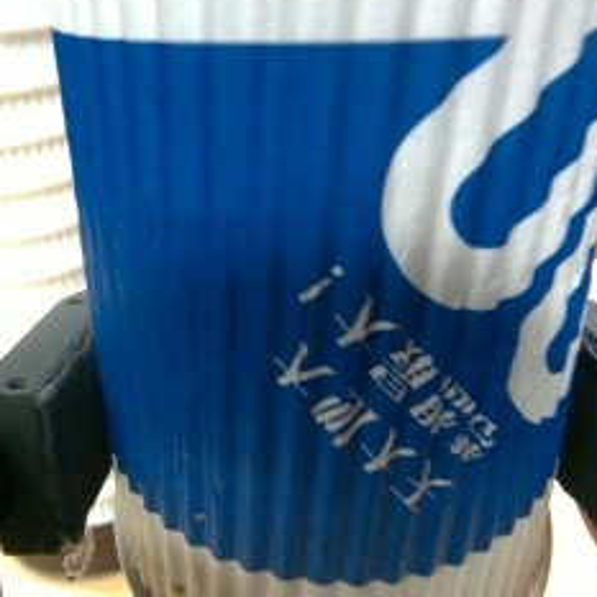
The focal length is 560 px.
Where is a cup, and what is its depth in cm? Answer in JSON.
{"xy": [324, 301], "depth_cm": 5.0}
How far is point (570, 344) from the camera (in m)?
0.059
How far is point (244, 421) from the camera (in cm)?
5.5
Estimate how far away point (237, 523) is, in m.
0.061
